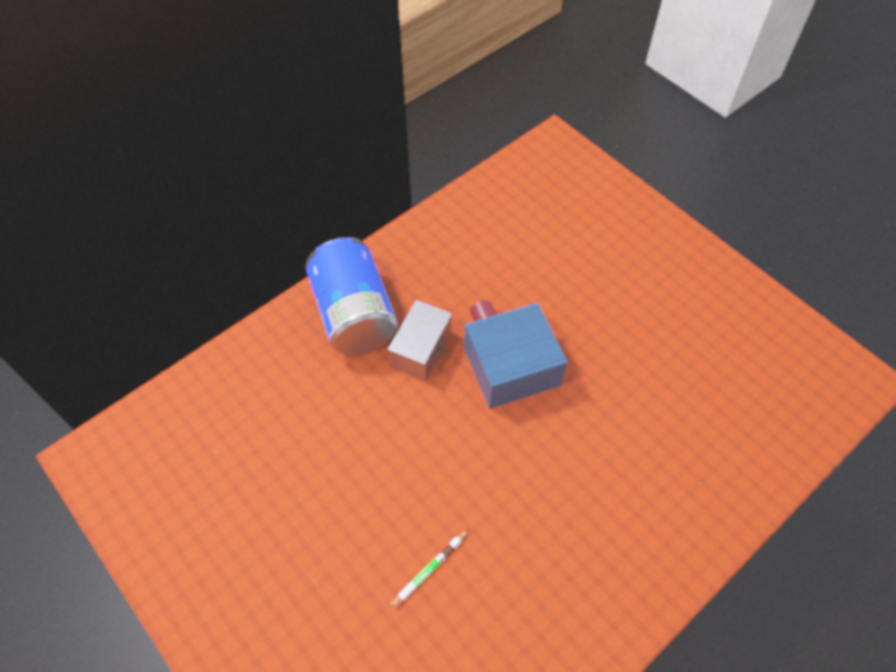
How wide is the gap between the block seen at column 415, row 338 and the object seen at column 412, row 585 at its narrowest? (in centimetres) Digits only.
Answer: 17
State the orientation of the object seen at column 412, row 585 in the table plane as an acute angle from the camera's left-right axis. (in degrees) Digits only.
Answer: 45
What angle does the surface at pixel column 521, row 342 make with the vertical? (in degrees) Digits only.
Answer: 90
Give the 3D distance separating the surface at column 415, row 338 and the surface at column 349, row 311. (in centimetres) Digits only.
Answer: 8
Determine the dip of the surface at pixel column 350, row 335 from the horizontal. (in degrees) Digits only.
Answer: 90
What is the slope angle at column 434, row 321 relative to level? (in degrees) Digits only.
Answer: 0
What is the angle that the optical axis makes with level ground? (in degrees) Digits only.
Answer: 59
